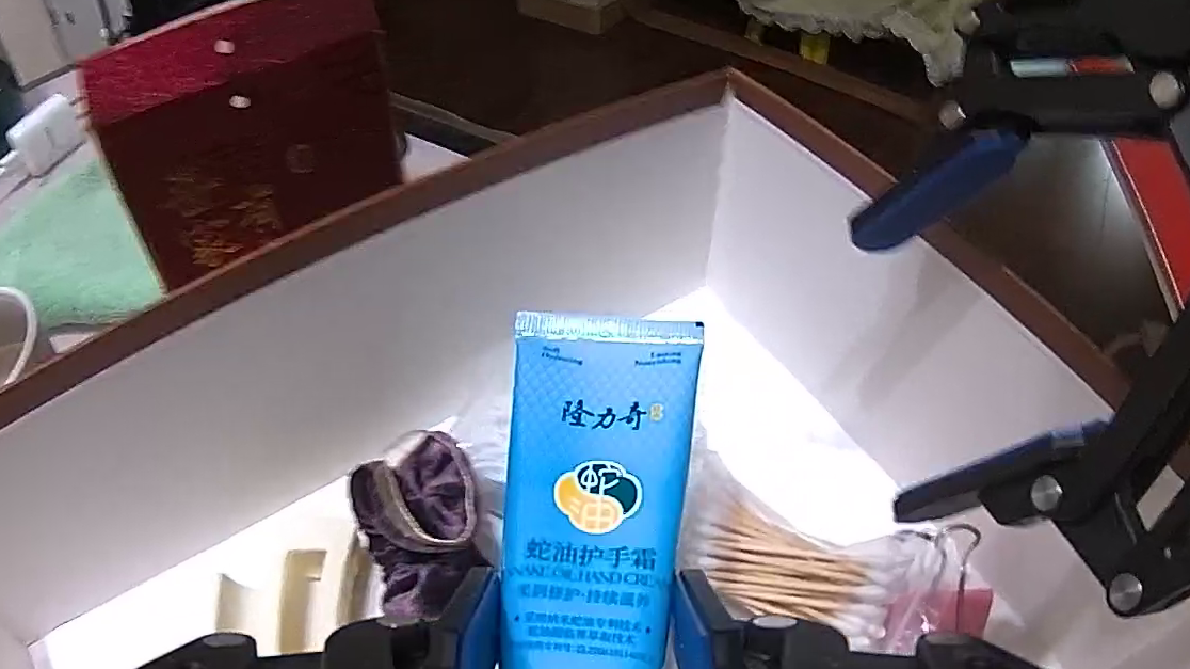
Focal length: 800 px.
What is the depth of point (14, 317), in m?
0.288
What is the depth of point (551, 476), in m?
0.165
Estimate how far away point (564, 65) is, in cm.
189.0
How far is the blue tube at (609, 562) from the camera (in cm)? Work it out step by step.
Actual span ≈ 3.4 cm
Endpoints: (504, 556), (673, 566)
Span in the image = √((673 - 504)² + (566 - 556)²) = 169 px
Distance from the camera = focal length × actual span / span in the image = 800 × 3.4 / 169 = 16.1 cm
